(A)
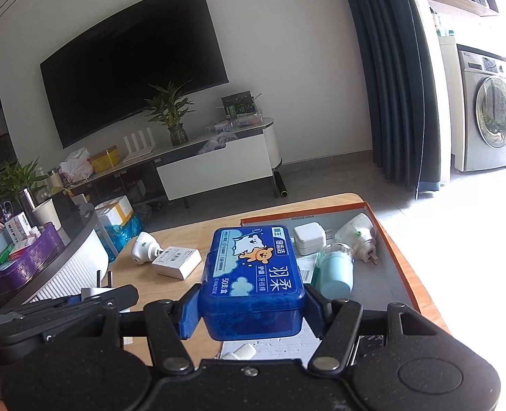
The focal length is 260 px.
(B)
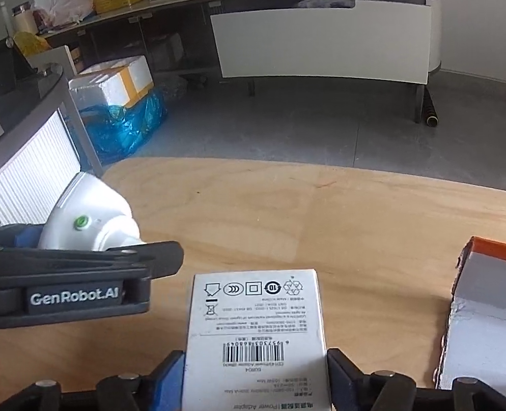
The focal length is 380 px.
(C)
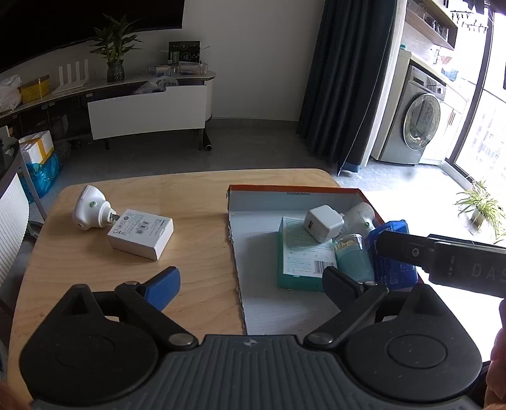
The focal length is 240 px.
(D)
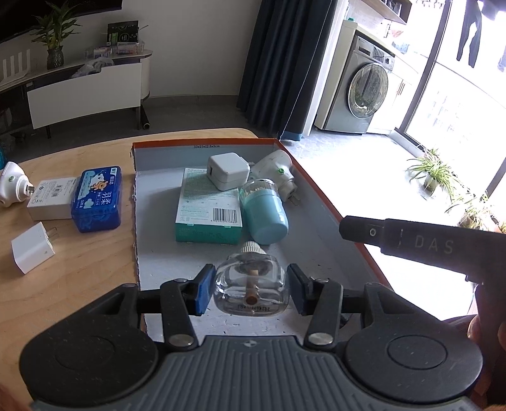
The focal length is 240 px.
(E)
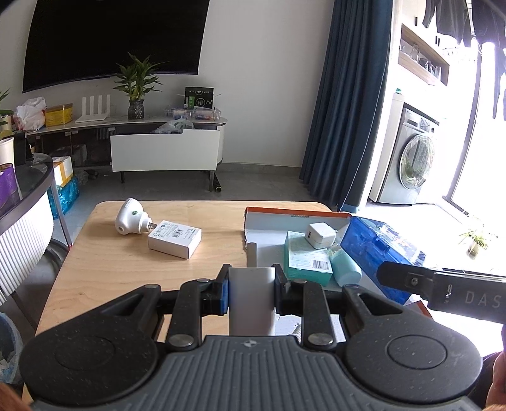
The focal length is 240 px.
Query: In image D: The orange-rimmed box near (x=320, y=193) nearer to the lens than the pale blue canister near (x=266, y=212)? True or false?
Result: false
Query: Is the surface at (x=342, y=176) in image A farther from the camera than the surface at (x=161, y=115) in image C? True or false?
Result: true
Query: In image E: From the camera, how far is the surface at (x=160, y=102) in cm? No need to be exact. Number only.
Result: 137
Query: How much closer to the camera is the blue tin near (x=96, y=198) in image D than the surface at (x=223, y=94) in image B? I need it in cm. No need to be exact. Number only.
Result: 123
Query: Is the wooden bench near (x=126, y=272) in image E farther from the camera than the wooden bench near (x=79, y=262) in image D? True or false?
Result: true
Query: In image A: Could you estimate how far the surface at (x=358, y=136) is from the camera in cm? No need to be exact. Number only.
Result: 165
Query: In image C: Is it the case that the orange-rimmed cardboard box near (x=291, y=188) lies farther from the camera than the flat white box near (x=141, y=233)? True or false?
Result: true
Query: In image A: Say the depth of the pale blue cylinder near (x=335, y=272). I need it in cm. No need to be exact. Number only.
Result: 29
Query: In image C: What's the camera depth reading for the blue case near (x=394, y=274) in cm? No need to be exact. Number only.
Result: 24
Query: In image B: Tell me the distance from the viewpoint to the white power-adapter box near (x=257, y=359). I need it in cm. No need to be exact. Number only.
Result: 12
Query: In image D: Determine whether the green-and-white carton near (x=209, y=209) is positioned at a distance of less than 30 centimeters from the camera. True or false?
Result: true
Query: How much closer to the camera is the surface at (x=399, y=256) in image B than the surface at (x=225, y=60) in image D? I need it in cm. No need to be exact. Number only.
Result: 115
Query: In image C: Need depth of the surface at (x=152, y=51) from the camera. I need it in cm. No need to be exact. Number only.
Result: 108
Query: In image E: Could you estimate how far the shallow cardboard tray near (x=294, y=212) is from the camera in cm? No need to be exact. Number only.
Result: 46
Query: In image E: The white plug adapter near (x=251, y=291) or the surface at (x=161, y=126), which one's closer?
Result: white plug adapter near (x=251, y=291)
